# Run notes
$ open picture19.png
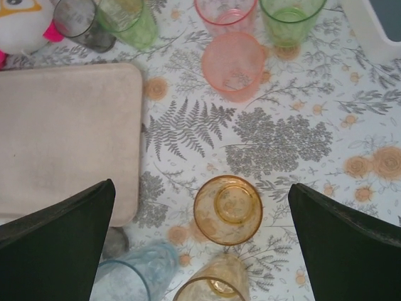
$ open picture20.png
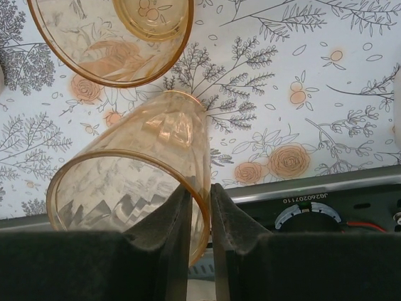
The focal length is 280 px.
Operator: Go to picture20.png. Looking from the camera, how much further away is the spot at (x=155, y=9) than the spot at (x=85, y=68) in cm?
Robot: 5.8
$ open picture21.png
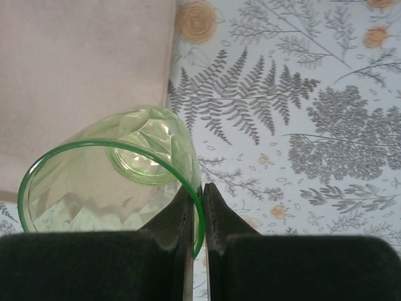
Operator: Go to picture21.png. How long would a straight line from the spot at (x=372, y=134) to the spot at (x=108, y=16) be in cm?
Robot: 29.8
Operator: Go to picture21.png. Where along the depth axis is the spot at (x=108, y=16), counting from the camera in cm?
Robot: 27.7
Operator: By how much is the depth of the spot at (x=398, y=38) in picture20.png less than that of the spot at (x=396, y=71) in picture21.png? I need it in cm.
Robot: 6.8
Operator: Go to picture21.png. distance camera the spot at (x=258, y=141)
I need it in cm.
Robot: 30.4
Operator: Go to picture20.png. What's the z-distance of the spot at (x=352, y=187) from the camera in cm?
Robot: 27.9
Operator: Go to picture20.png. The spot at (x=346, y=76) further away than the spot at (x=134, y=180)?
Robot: Yes
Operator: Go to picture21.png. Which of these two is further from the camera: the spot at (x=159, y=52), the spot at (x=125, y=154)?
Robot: spot at (x=159, y=52)
